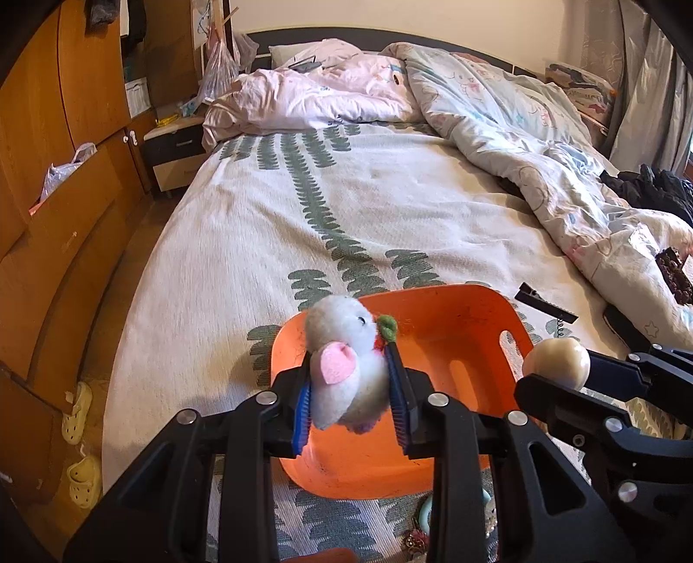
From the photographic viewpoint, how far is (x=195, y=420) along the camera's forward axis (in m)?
0.06

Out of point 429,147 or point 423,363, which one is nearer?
point 423,363

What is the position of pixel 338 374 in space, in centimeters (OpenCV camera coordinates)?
(-0.3, 3.2, 8.8)

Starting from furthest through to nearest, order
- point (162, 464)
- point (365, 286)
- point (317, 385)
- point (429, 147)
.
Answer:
point (429, 147), point (365, 286), point (317, 385), point (162, 464)

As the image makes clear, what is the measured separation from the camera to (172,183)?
3.894ft

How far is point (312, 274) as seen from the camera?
1.067 feet

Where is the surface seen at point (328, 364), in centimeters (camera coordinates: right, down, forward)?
(-0.7, 2.8, 8.9)

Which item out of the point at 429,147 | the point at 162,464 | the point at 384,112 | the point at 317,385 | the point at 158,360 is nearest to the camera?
the point at 162,464

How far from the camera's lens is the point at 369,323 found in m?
0.11

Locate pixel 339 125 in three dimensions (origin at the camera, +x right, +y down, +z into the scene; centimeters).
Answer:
(-2.4, -45.8, 68.9)

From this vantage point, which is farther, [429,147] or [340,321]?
[429,147]

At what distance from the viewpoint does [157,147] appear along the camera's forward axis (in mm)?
1004

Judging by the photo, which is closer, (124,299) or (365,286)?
(365,286)

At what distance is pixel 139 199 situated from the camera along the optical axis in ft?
3.59

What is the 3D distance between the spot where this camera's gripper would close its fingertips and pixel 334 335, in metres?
0.04

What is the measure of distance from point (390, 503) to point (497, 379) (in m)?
0.15

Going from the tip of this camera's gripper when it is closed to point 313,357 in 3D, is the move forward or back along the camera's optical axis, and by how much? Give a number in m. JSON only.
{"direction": "back", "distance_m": 0.038}

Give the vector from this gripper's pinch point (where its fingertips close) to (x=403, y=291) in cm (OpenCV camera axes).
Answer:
(4.6, -2.7, 8.7)

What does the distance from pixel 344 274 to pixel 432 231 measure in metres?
0.15

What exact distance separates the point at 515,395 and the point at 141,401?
0.31 meters

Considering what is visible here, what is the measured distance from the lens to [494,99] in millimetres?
807

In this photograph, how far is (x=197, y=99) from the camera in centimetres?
83.6

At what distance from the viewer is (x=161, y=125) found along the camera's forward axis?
1012 millimetres

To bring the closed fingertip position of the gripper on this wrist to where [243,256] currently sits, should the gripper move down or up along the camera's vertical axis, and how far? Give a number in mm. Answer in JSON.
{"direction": "up", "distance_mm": 69}

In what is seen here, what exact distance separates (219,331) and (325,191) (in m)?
0.31

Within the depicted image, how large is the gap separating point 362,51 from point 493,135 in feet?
2.69

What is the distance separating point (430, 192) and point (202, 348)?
43.6 cm
